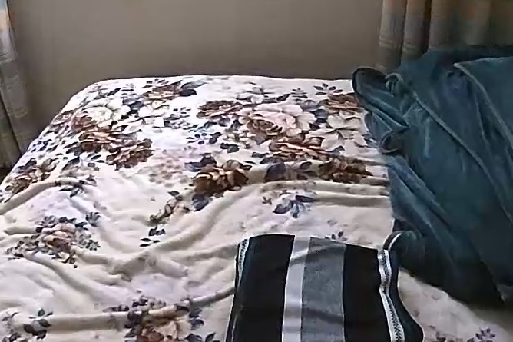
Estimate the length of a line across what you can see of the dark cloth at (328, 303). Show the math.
Physical size ≈ 29.1 cm
Edges: (233, 301), (402, 305)
Size in pixels = √((402 − 233)² + (305 − 301)²) = 169 px
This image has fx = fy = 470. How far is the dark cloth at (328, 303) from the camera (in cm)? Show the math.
Distance = focal length × physical size ÷ size in pixels = 470 × 29.1 ÷ 169 = 80.9 cm
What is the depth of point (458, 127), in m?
1.039
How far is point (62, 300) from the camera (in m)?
0.867
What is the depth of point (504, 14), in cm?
146.4
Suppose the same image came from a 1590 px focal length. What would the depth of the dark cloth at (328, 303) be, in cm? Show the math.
Distance = focal length × physical size ÷ size in pixels = 1590 × 29.1 ÷ 169 = 273.8 cm
